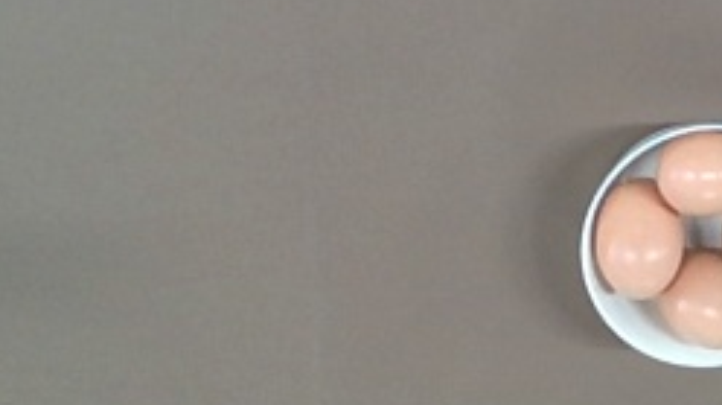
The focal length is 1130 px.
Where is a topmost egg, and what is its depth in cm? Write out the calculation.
Position in the image: (705, 167)
Endpoints: (704, 132), (704, 214)
Span in the image = 214 - 132 = 82 px
Physical span ≈ 3.7 cm
Depth = focal length × physical span / span in the image = 1130 × 3.7 / 82 = 51.0 cm
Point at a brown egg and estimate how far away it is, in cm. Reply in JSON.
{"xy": [711, 304], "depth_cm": 50.8}
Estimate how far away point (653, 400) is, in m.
0.583
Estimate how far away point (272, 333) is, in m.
0.573
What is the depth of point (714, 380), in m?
0.580
